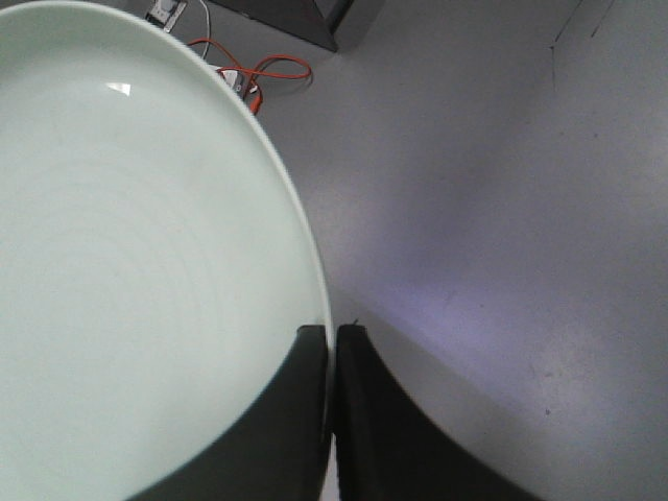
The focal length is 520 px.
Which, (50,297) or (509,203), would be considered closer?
(50,297)

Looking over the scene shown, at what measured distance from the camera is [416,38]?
1320mm

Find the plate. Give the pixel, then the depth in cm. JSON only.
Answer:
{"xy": [125, 262], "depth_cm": 15.0}

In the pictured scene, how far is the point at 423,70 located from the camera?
50.59 inches

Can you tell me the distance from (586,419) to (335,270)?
0.58m

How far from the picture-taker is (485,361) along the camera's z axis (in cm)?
104.6

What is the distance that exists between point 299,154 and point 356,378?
1.26 m

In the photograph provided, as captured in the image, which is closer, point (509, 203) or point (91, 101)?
point (91, 101)

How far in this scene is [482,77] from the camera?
122.6 cm

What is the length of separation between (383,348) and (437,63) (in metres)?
0.70

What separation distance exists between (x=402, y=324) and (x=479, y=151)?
0.43 meters

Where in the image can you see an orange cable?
(249, 72)

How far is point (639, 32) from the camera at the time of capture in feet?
3.73

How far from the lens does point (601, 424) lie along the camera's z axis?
0.96 m

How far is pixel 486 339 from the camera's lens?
105.5 cm

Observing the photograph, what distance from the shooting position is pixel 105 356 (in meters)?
0.15

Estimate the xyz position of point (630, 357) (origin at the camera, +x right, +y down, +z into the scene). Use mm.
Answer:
(552, 228, 968)

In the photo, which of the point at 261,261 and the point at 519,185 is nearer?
the point at 261,261

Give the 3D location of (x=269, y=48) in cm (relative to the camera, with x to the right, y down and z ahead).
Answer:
(-17.7, -51.9, 144.1)
